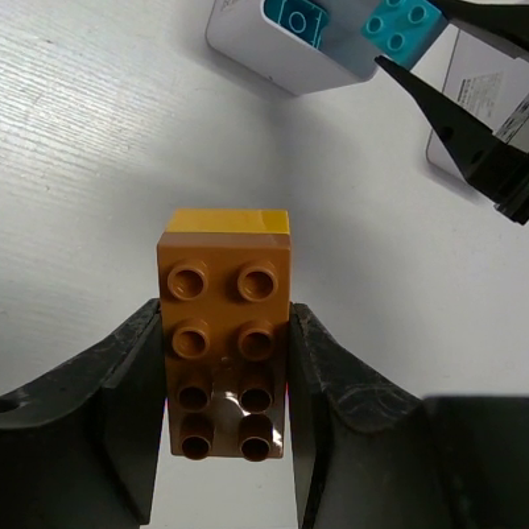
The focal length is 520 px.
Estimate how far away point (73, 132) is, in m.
0.315
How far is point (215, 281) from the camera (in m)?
0.125
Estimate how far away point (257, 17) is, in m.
0.298
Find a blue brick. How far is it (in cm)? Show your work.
Location: (405, 25)
Edges: (377, 6), (430, 45)
Size in the image = √((430 - 377)² + (45 - 6)²) = 66 px
True size ≈ 3.5 cm
Depth = focal length · true size / size in the image = 520 · 3.5 / 66 = 27.6 cm
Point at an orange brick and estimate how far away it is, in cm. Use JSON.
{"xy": [223, 280], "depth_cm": 12.5}
